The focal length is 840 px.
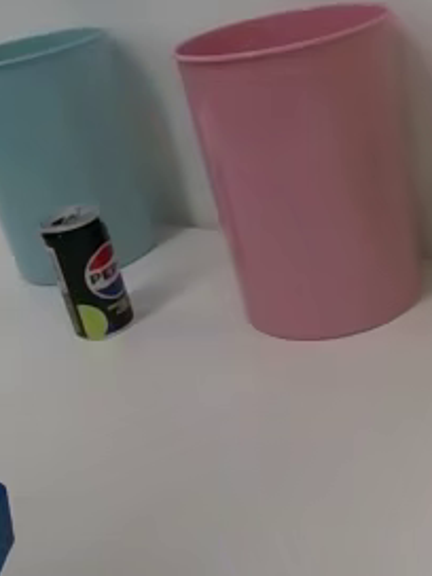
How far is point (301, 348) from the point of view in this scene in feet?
2.00

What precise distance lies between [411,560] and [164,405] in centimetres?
22.9

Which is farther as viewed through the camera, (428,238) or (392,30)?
(428,238)

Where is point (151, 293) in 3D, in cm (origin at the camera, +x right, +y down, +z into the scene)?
(-5.6, 0.4, 76.0)

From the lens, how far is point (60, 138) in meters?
0.74

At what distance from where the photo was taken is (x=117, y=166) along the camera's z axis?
0.80m

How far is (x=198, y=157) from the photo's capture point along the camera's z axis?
82.9cm

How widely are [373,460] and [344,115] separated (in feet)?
0.71

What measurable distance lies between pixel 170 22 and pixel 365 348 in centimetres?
35.2

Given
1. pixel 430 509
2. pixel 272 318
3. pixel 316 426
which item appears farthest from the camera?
pixel 272 318

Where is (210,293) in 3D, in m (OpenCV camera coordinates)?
(-0.003, 0.004, 0.728)

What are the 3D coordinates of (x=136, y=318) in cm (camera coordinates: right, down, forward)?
(-6.5, 2.5, 72.0)

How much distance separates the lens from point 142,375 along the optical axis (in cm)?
62.9

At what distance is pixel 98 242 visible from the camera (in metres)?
0.67

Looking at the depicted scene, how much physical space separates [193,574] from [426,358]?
0.22m

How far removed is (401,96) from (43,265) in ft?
1.24

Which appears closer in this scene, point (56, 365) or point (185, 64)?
point (185, 64)

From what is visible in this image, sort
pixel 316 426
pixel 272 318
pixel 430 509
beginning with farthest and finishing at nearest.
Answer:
pixel 272 318 → pixel 316 426 → pixel 430 509

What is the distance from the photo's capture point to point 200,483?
0.50 meters

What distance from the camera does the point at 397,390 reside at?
0.53 meters

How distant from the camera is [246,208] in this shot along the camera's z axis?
0.58 metres

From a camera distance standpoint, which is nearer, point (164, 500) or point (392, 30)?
point (164, 500)

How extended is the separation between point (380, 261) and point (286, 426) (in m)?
0.14
